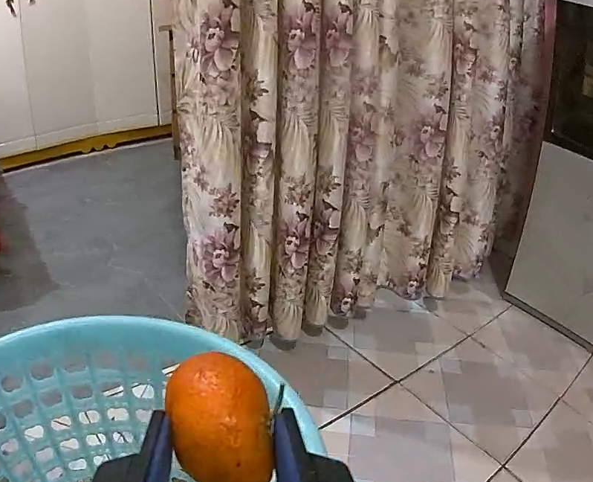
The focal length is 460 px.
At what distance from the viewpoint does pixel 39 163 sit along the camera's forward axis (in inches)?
92.35

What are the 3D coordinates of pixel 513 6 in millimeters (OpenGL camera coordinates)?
(604, 641, -1022)

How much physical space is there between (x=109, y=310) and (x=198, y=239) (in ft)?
1.499

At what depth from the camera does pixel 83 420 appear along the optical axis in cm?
29.1

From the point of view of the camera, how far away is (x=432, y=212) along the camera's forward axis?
1.069 m

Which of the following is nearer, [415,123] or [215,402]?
[215,402]

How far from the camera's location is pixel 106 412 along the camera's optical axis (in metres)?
0.293

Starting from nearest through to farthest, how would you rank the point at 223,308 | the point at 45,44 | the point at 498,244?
the point at 223,308 < the point at 498,244 < the point at 45,44

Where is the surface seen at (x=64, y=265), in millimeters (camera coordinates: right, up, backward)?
(-735, -64, -1327)

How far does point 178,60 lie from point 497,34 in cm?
74.7

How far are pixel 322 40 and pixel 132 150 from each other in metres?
2.043

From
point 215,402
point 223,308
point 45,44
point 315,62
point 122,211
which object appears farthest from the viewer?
point 45,44

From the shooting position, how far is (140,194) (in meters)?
1.904

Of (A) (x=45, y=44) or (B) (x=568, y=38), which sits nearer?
(B) (x=568, y=38)

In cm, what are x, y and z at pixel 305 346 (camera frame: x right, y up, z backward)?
(2.3, -24.5, -105.2)

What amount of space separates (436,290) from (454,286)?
0.242 m

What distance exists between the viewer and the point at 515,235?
1471 millimetres

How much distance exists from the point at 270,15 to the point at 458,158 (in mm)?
552

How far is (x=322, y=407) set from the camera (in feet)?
2.899

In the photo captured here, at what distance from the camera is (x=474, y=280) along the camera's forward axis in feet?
4.623

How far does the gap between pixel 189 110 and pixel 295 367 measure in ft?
1.918

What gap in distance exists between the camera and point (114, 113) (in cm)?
258.0
